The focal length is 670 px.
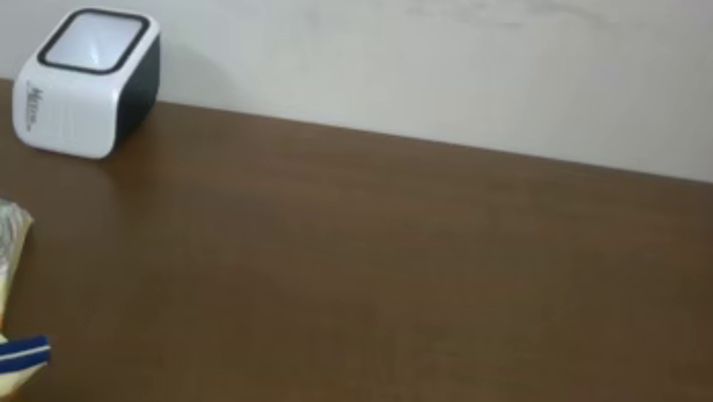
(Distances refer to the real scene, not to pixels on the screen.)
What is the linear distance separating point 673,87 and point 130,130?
1.519ft

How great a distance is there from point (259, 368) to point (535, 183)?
0.331 meters

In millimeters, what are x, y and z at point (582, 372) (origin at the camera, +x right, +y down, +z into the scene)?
(124, 95, 390)

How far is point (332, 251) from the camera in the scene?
0.454 m

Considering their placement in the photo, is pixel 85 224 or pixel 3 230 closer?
pixel 3 230

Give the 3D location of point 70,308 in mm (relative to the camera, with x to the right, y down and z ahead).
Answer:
(-163, 61, 361)

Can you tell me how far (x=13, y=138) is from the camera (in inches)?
20.67

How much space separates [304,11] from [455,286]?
0.290m

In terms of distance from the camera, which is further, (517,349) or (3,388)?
(517,349)

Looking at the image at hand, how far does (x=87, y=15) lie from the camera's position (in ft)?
1.817

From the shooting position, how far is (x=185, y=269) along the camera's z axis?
409 millimetres

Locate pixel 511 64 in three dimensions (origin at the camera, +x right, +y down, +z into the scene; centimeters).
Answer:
(13.3, -11.9, 60.2)

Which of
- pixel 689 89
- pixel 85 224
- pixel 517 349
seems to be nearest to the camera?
pixel 517 349

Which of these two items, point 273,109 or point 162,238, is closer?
point 162,238

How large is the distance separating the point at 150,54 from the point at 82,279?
0.240m

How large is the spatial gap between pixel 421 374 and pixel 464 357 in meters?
0.031

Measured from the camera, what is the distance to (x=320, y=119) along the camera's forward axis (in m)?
0.639

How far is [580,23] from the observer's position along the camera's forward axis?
58.2 centimetres

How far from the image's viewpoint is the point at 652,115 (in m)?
0.617

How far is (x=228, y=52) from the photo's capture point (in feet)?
2.009

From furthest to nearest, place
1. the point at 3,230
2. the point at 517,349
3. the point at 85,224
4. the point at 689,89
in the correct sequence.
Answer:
the point at 689,89 > the point at 85,224 > the point at 517,349 > the point at 3,230

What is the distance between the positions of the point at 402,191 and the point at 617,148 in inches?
8.67

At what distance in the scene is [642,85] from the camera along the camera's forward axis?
0.604 meters
